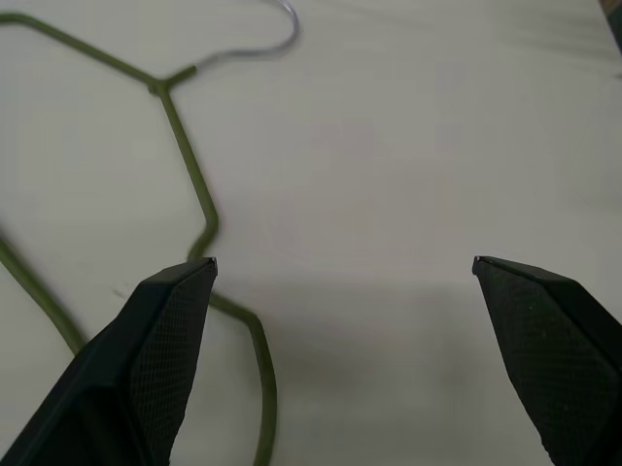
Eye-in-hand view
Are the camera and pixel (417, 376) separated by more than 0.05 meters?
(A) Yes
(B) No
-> A
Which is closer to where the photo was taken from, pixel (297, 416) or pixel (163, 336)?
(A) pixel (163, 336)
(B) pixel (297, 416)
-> A
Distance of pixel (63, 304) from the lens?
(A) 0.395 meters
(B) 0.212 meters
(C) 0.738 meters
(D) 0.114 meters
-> D
